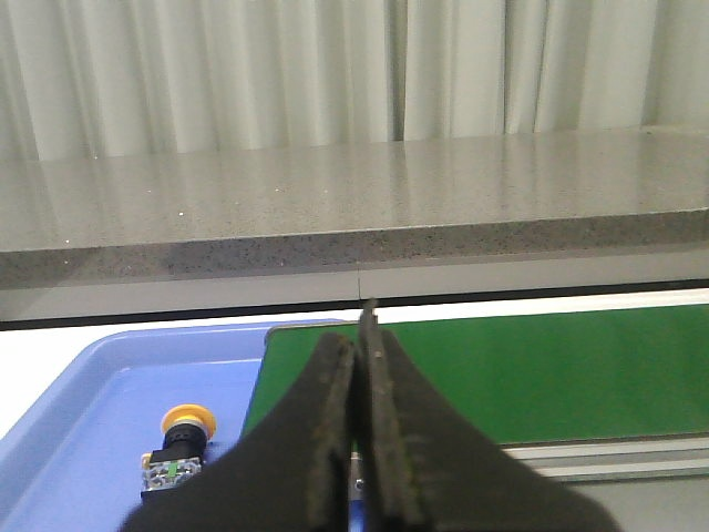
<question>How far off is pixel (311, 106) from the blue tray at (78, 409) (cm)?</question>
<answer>around 82.2 centimetres</answer>
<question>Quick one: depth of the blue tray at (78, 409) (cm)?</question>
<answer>around 45.5 centimetres</answer>
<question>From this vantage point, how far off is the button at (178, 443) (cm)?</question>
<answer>around 37.6 centimetres</answer>
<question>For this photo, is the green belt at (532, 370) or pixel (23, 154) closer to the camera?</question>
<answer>the green belt at (532, 370)</answer>
